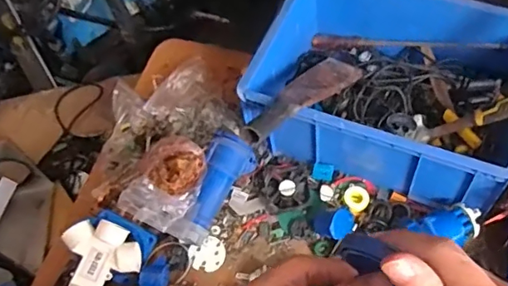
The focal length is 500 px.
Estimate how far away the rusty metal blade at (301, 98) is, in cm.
87.2
